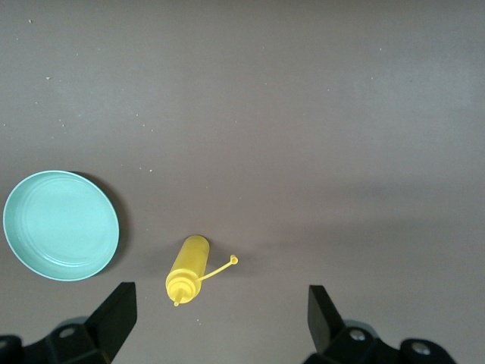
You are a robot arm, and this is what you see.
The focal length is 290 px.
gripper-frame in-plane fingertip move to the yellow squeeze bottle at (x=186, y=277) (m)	left by 0.06 / down by 0.09
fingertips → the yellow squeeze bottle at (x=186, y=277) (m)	0.24
